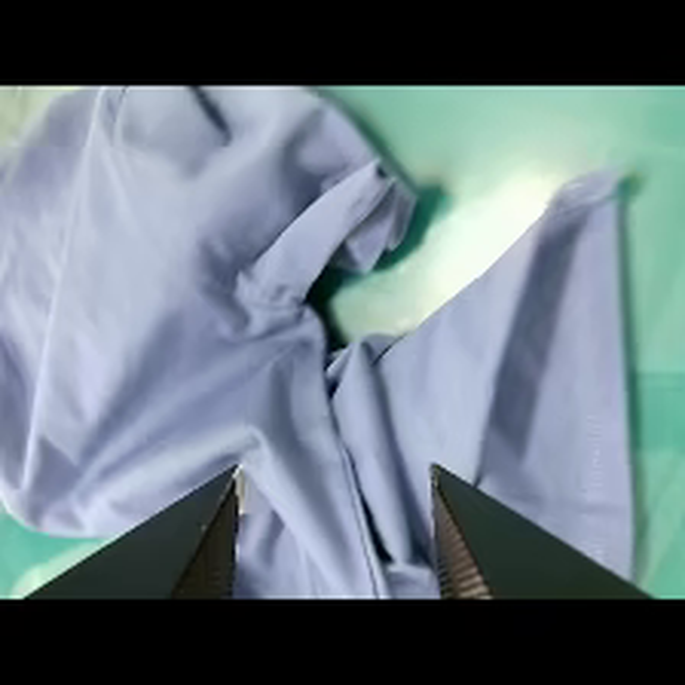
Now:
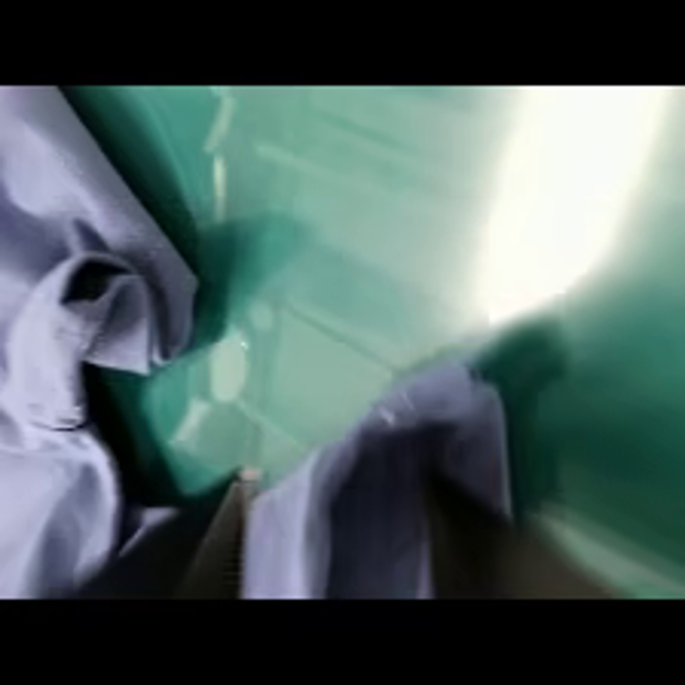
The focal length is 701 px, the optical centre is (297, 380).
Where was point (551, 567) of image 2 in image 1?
on the gripper
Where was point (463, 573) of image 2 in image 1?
on the gripper
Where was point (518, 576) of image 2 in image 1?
on the gripper
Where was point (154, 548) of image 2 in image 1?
on the gripper
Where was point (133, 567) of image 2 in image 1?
on the gripper
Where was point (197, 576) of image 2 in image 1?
on the gripper
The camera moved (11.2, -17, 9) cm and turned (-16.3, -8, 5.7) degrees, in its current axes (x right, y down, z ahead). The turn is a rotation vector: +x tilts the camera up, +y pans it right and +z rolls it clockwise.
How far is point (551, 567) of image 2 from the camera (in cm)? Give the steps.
Match in image 1: it moves with the camera, so can't triangulate
Estimated depth: about 11.2 cm
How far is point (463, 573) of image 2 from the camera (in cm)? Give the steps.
Match in image 1: it moves with the camera, so can't triangulate
Estimated depth: about 12.4 cm
